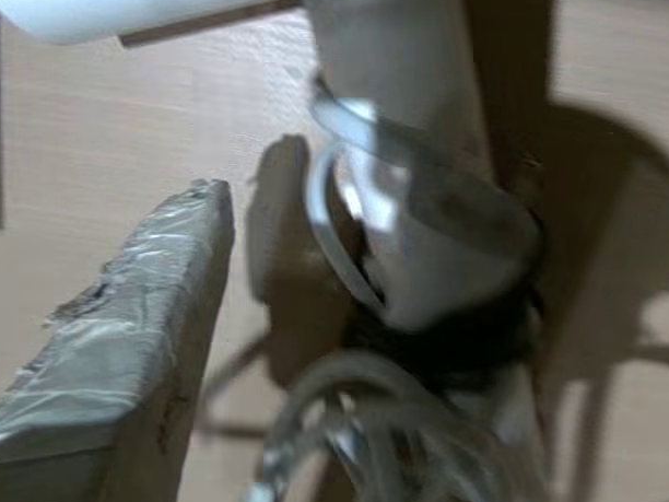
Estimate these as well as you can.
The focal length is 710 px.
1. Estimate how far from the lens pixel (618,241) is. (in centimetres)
19.2 centimetres.
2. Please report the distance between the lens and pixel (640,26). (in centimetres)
That's 17.4 centimetres.
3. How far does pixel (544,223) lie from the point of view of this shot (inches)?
It's roughly 7.6 inches from the lens.
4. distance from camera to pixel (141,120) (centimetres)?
About 19.3 centimetres from the camera.
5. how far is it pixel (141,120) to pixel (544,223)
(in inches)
Close to 4.4 inches.
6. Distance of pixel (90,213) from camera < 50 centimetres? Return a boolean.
true
